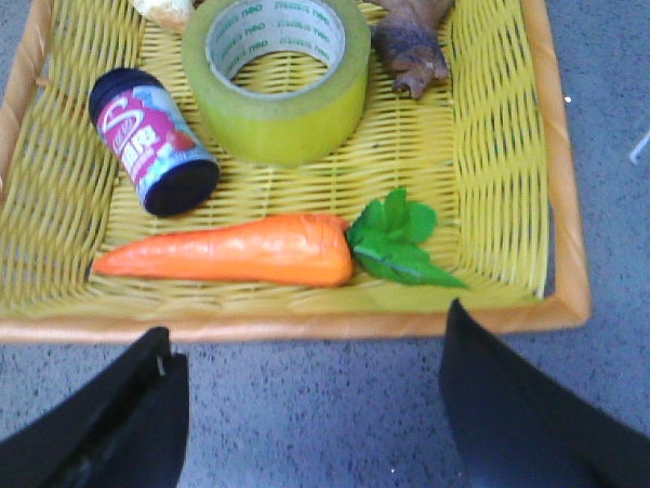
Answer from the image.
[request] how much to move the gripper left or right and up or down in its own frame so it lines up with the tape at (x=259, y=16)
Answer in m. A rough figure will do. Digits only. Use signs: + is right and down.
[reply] [-0.03, -0.07]
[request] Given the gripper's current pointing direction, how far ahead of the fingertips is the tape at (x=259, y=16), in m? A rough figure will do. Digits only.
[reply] 0.27
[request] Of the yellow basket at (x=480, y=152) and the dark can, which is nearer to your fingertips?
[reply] dark can
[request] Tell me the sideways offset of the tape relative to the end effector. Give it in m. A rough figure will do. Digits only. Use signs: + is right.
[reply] -0.03
